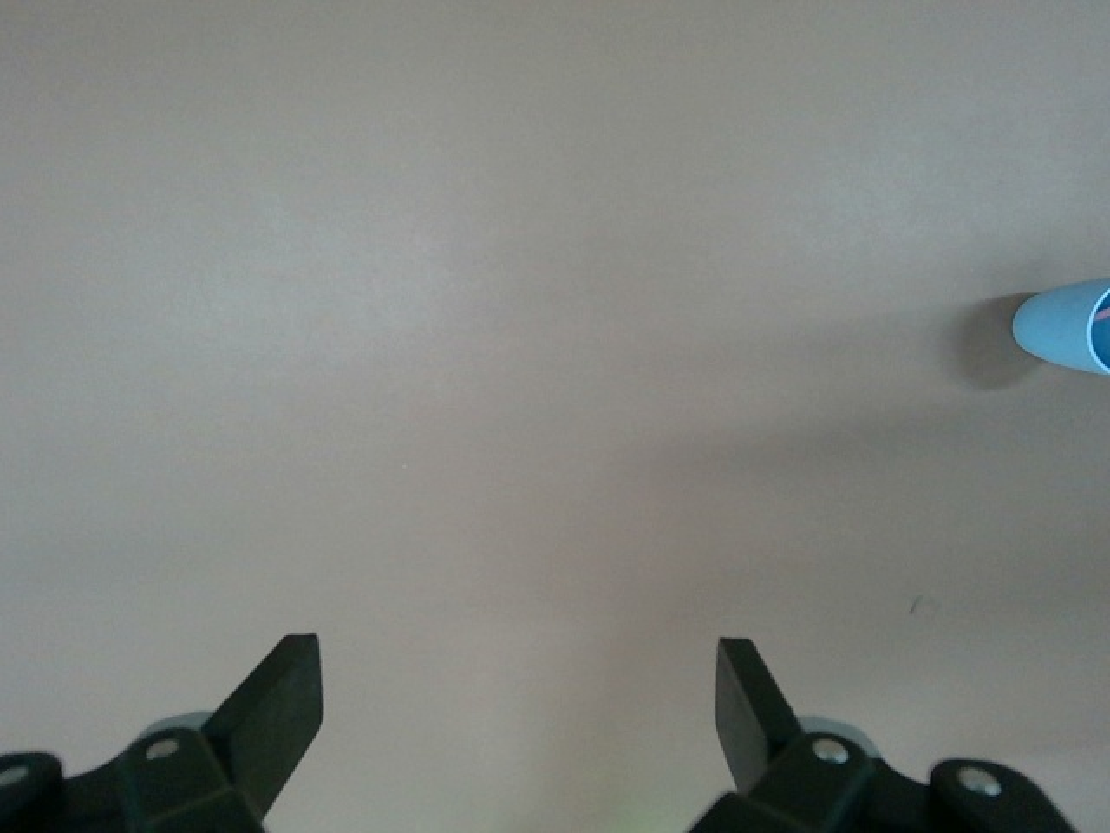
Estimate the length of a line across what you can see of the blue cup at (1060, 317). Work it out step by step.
Real size: about 6.4 cm
Edge pixels: (1060, 287), (1060, 365)
Size in pixels = 365 - 287 = 78 px
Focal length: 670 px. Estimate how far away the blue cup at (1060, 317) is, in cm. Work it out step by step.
Distance = focal length * real size / size in pixels = 670 * 6.4 / 78 = 55.0 cm
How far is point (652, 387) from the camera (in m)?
0.599
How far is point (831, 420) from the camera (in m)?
0.604
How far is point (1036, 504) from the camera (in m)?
0.616
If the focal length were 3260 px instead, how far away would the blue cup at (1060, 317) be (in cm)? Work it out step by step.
Distance = focal length * real size / size in pixels = 3260 * 6.4 / 78 = 267.5 cm
